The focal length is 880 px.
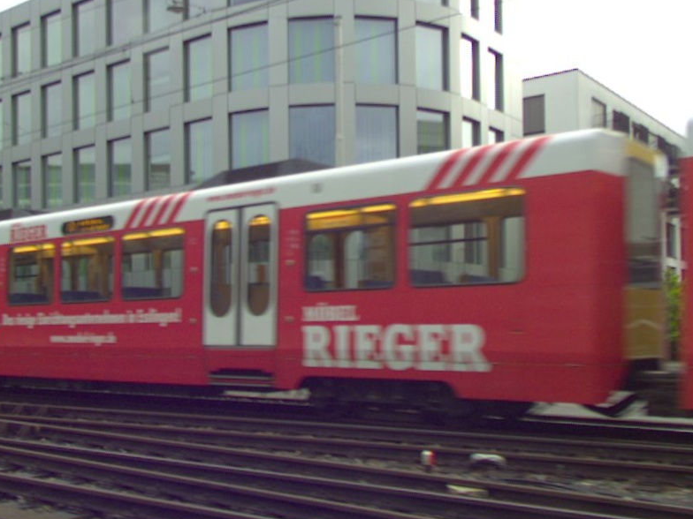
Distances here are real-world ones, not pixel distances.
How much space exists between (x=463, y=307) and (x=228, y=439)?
320 cm

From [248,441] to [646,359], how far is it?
4.41 meters

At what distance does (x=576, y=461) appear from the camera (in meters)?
8.59

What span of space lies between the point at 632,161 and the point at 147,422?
7471 millimetres

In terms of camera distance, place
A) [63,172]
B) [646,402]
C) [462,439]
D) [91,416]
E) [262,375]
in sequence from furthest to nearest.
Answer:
[63,172], [91,416], [262,375], [462,439], [646,402]

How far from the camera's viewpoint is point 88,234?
1500cm

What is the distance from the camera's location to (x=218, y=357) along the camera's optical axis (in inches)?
513

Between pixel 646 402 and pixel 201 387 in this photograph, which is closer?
pixel 646 402

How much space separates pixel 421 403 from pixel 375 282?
5.47 feet

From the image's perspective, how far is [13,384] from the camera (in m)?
17.9

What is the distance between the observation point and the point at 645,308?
9.69m

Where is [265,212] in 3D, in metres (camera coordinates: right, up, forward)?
(-1.18, 0.66, 12.74)

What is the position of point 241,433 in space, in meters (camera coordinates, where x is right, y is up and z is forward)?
(-1.46, -2.35, 12.06)

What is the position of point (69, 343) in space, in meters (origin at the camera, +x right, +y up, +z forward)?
(-4.91, -1.44, 15.09)

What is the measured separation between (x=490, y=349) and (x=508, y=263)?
142cm

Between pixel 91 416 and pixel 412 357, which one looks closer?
pixel 412 357

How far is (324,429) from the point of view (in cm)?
1152

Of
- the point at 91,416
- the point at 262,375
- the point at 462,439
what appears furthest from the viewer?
the point at 91,416

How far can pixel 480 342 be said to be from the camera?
10.7 metres

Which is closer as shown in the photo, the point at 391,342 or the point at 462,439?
the point at 462,439

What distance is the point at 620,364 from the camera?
981cm

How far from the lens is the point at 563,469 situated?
854 cm

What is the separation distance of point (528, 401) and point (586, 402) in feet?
2.23
